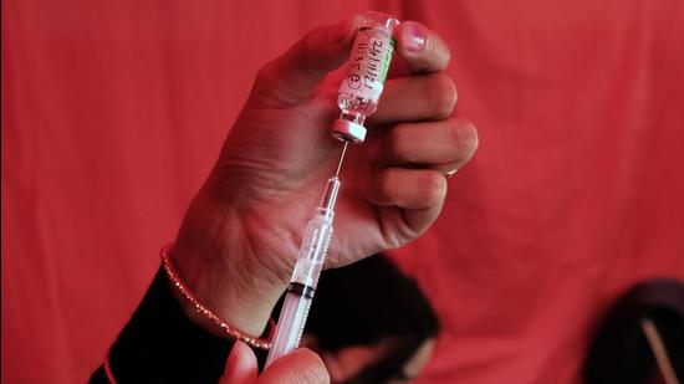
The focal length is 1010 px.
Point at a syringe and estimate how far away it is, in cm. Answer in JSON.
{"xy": [306, 272], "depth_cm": 37.1}
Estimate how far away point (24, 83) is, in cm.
54.0
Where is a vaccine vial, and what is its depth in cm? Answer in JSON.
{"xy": [365, 76], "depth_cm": 35.1}
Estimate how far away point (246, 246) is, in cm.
41.8
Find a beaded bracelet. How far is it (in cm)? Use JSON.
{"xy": [207, 311], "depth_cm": 41.3}
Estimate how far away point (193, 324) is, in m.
0.42
